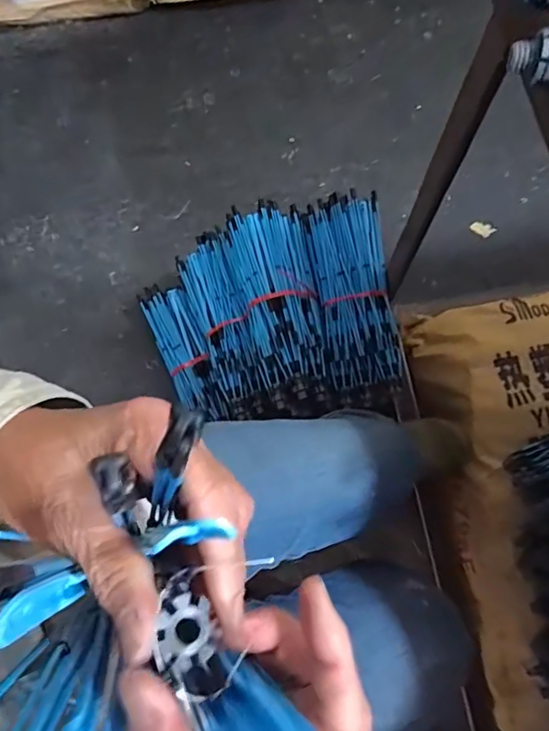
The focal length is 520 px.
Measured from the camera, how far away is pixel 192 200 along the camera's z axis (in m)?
1.109

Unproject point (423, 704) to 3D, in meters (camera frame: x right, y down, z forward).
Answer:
(0.114, 0.260, 0.396)

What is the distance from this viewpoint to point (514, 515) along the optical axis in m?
0.740

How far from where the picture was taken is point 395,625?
1.384 feet

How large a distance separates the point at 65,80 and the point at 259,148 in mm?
495

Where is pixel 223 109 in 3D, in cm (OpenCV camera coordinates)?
(-11.4, -57.6, 116.3)

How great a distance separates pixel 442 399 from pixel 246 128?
73.9 cm

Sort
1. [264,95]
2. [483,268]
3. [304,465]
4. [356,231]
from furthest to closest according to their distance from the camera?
[264,95], [483,268], [356,231], [304,465]

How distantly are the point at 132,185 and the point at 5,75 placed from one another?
0.453 metres

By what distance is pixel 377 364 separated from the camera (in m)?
0.741

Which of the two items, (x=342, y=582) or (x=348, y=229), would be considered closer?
(x=342, y=582)

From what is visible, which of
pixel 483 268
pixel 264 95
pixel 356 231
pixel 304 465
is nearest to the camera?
pixel 304 465

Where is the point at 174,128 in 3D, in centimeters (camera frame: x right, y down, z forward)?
(-22.3, -52.8, 115.4)

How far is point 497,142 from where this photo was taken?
3.624ft

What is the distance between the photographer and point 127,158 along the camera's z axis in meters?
1.124

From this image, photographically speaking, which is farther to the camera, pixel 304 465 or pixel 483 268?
pixel 483 268

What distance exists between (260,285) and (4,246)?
0.655m

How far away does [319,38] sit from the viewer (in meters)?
1.220

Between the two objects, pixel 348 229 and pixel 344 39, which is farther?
pixel 344 39

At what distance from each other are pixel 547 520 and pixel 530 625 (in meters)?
0.189

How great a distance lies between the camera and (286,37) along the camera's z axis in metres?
1.229

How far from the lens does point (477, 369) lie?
2.689ft

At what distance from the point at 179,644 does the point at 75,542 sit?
0.047 metres
